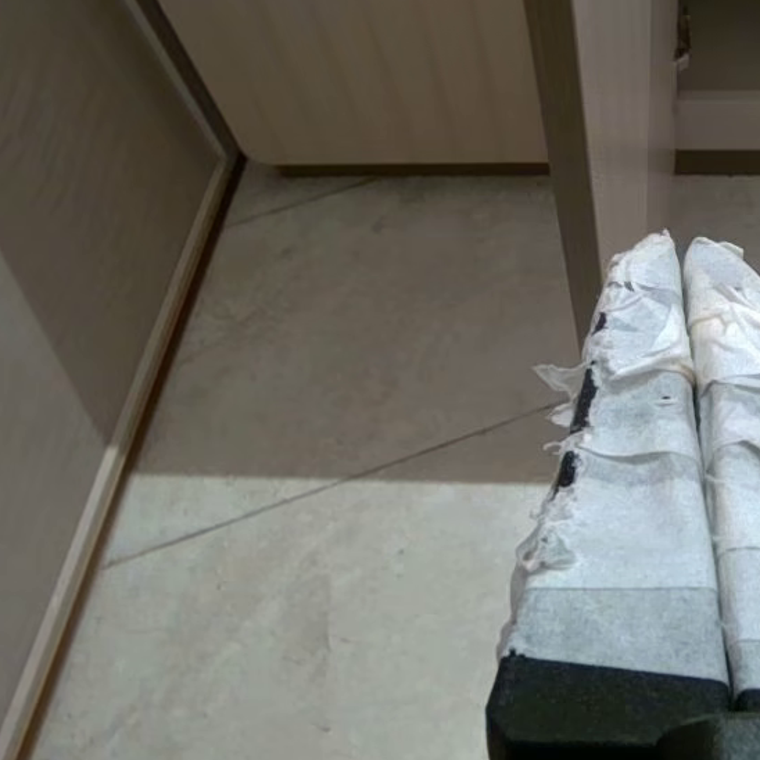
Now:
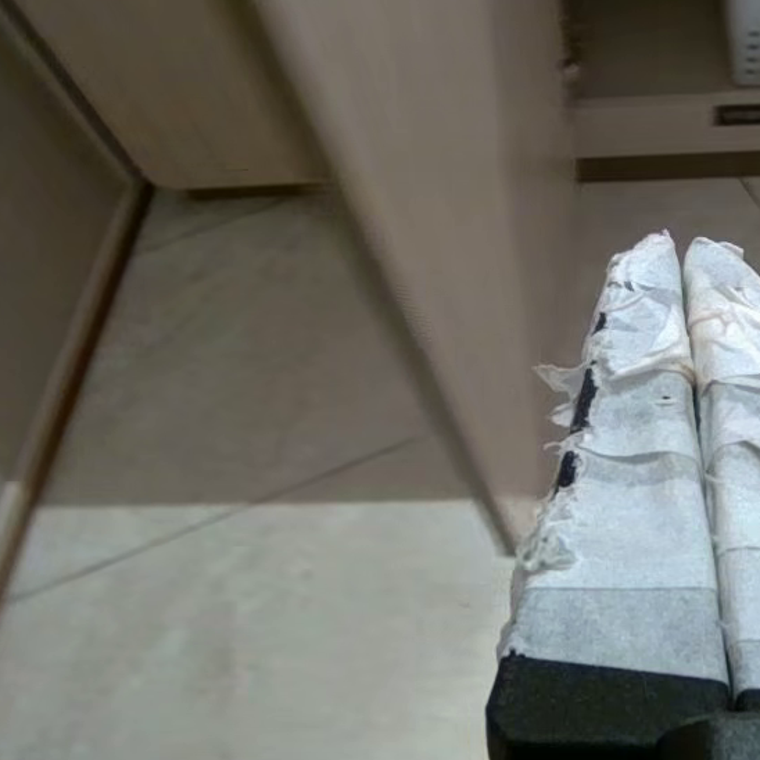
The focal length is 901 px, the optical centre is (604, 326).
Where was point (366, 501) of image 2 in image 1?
[461, 481]
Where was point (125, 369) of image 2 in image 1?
[217, 341]
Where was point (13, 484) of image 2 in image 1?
[111, 450]
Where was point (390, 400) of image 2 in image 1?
[483, 382]
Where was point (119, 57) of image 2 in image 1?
[234, 30]
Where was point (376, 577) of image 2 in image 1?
[471, 557]
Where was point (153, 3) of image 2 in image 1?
out of view
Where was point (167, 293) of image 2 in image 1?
[258, 267]
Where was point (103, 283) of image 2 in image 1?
[196, 255]
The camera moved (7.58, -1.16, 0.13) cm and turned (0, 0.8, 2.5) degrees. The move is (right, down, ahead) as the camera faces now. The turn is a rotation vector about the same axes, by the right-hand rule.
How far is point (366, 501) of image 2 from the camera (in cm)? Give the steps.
Same point in image 1: (461, 481)
Lens distortion: small
Corrected for the turn = (461, 481) rotated by (0, -0.8, -2.5) degrees = (455, 488)
Disparity in x = 455 - 366 = 89 px
Pixels from centre = 455 - 604 = -149 px
Depth = (focal length · move right - pixels from centre · move ahead) / disparity = (901 · 7.58 - (-149) · 0.13) / 89 = (6829.58 - (-19.37)) / 89 = 6848.95 / 89 = 77.0 cm
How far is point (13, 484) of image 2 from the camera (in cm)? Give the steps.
Same point in image 1: (111, 450)
Lens distortion: too large to triangulate
Depth by eye ≈ 75.8 cm
